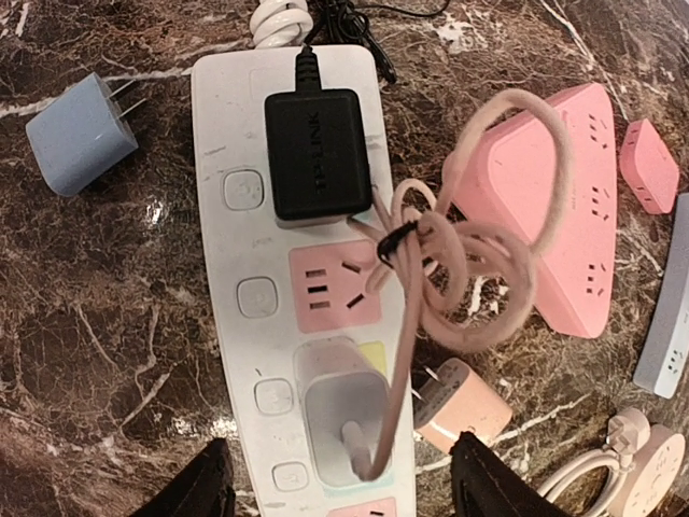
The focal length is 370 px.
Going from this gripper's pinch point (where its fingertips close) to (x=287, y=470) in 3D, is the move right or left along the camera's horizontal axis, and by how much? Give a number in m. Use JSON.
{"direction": "left", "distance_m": 0.023}

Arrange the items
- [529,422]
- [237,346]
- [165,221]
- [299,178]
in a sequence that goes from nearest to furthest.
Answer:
1. [299,178]
2. [237,346]
3. [165,221]
4. [529,422]

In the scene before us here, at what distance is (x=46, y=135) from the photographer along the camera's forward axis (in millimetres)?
122

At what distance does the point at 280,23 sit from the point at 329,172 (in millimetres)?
93

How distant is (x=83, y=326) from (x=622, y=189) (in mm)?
350

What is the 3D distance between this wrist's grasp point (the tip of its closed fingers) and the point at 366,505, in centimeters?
9.0

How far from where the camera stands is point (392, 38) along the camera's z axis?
17.4 cm

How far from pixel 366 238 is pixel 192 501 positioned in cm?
11.0

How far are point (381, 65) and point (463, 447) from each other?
17.3 cm

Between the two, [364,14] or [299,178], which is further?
[364,14]

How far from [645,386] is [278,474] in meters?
0.277

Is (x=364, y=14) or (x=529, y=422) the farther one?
(x=529, y=422)

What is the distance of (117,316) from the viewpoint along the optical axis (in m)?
0.158

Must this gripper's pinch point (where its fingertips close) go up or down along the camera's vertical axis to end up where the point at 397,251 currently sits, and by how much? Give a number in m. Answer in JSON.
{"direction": "up", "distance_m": 0.056}

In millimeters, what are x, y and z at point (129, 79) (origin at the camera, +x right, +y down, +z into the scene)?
(-104, -91, 152)

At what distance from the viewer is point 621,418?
0.203m

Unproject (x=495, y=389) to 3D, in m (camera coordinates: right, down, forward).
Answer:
(0.095, 0.076, 0.195)

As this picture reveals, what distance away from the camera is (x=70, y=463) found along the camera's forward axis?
154 millimetres

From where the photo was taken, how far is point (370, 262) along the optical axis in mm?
146

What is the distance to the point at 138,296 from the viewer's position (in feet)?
0.522

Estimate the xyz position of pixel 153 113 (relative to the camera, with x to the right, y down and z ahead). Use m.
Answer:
(-0.089, -0.071, 0.156)

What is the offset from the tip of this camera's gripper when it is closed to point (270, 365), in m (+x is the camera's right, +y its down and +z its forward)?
(-0.028, -0.012, 0.049)

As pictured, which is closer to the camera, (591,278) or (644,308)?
(591,278)

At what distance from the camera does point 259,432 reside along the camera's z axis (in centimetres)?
14.2

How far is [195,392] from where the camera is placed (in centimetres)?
16.6

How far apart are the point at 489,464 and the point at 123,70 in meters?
0.219

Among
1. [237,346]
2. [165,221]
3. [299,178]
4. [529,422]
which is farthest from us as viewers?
[529,422]
